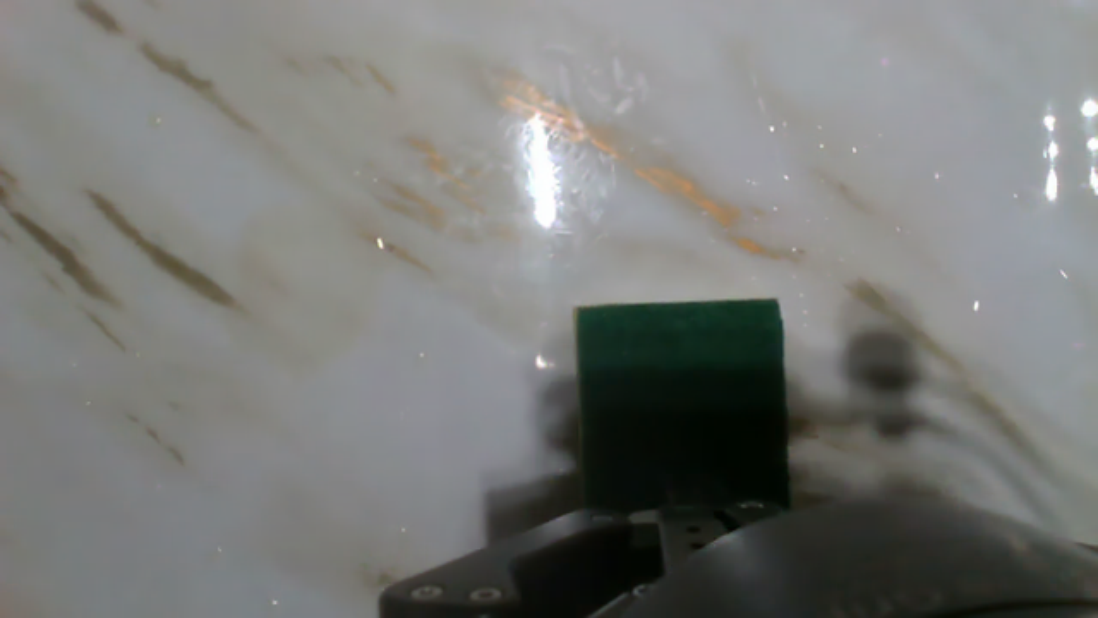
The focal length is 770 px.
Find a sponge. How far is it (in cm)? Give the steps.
Location: (683, 418)
Edges: (580, 410), (784, 403)
Apparent size = sqrt((784 - 580)**2 + (410 - 403)**2) = 204 px
Real size ~ 6.9 cm
Distance from the camera = focal length * real size / apparent size = 770 * 6.9 / 204 = 26.0 cm
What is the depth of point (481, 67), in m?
0.291
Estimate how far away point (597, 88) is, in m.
0.291
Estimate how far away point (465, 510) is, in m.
0.297
